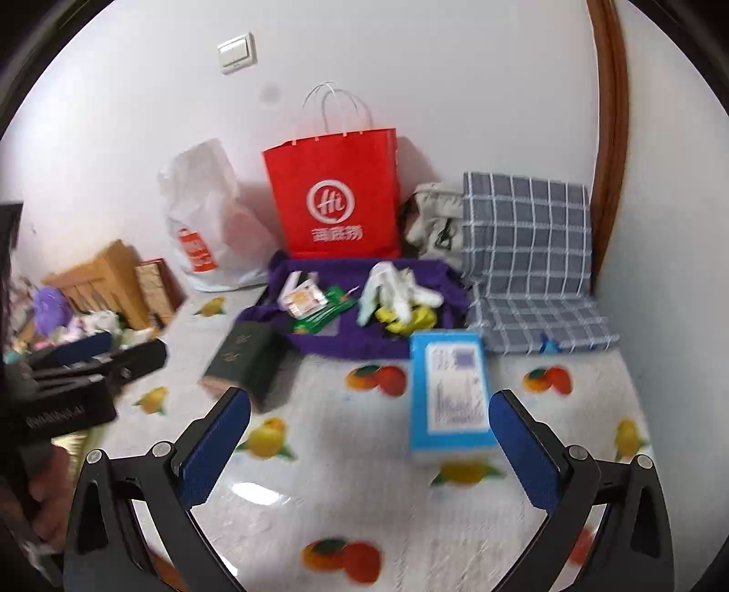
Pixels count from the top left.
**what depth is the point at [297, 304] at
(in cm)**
45.9 centimetres, roughly.

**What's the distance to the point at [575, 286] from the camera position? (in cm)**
42.6 centimetres or so.

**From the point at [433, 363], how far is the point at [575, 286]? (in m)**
Best guess: 0.347 metres.

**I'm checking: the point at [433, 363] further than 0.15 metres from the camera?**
yes

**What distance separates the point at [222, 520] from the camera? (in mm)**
Roughly 230 millimetres from the viewpoint.

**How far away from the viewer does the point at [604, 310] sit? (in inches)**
20.5 inches or so.

